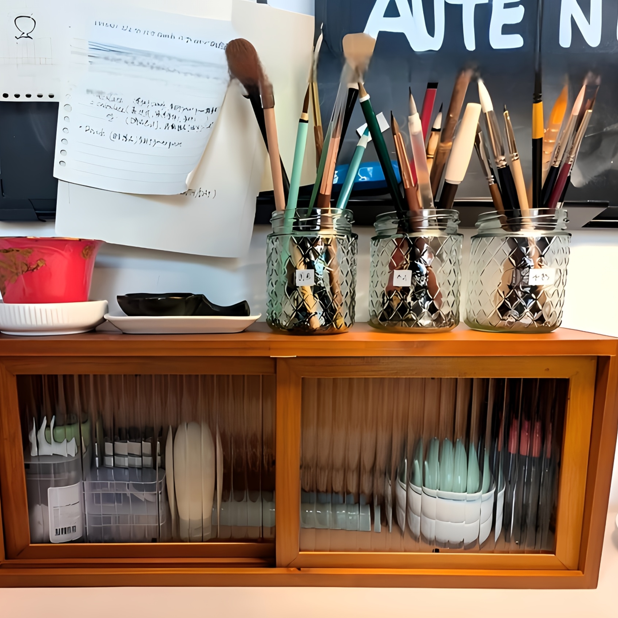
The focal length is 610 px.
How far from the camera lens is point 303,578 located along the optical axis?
618 mm

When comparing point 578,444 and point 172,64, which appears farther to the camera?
point 172,64

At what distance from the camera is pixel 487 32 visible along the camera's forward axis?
0.79 meters

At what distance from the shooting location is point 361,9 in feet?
2.55

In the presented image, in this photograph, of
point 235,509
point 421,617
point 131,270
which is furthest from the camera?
point 131,270

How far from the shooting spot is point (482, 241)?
2.29 ft

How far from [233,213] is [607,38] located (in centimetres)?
49

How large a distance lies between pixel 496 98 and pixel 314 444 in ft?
1.56

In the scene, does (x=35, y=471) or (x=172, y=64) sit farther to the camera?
(x=172, y=64)

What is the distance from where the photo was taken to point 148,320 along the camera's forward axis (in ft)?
1.98

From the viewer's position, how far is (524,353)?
0.61 metres

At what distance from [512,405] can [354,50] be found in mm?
409

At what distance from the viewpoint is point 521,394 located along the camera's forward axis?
26.3 inches

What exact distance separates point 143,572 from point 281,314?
0.31 metres

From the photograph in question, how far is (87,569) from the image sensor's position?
0.61 metres

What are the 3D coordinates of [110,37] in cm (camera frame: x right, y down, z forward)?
(-25, -33, 77)

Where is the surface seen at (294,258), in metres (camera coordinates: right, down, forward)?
(-0.02, -0.05, 0.65)

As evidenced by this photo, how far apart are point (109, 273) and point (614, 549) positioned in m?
0.71

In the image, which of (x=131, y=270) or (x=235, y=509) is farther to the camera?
(x=131, y=270)

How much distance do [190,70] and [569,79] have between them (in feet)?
1.52

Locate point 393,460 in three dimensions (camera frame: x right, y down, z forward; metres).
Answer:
(0.09, 0.17, 0.68)

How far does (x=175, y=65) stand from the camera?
30.2 inches

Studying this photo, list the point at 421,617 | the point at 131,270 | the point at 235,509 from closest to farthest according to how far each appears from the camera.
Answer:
1. the point at 421,617
2. the point at 235,509
3. the point at 131,270
